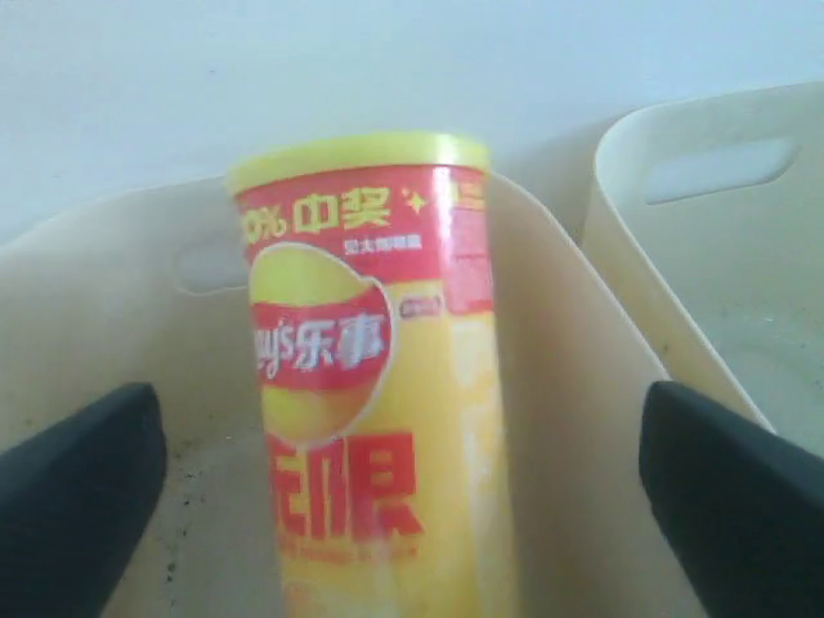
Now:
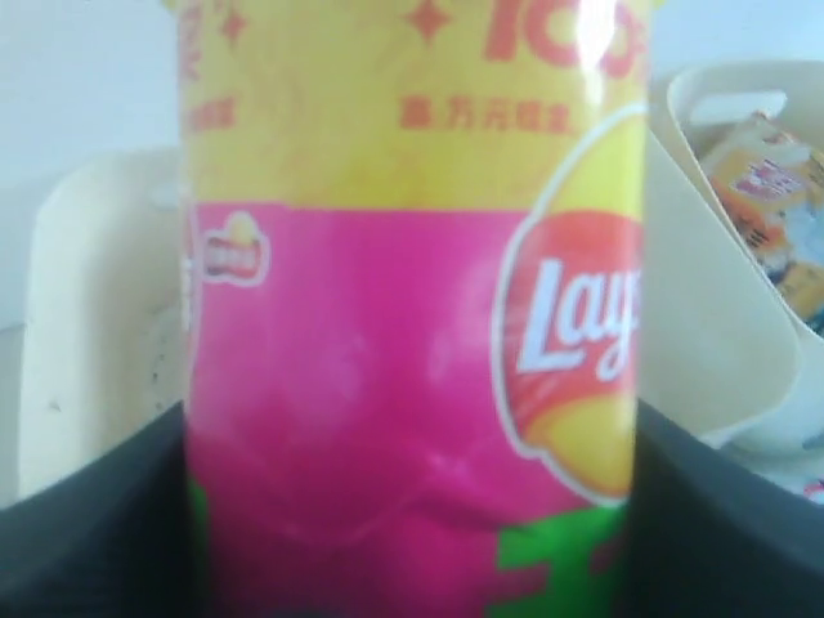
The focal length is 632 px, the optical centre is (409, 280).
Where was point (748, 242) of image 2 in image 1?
out of view
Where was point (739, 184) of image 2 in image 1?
out of view
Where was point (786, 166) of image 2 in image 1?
out of view
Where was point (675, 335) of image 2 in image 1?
out of view
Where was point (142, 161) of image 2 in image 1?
[164, 210]
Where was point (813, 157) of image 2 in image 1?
out of view
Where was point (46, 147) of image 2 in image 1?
out of view
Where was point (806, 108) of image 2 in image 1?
out of view
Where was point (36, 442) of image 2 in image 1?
out of view
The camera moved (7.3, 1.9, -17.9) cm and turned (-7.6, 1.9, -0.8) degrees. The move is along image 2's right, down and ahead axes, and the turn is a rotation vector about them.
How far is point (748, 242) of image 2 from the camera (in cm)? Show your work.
Same point in image 1: out of view, so can't triangulate
Depth ≈ 40.8 cm
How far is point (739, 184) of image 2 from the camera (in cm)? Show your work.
Same point in image 1: out of view, so can't triangulate
Depth ≈ 43.2 cm
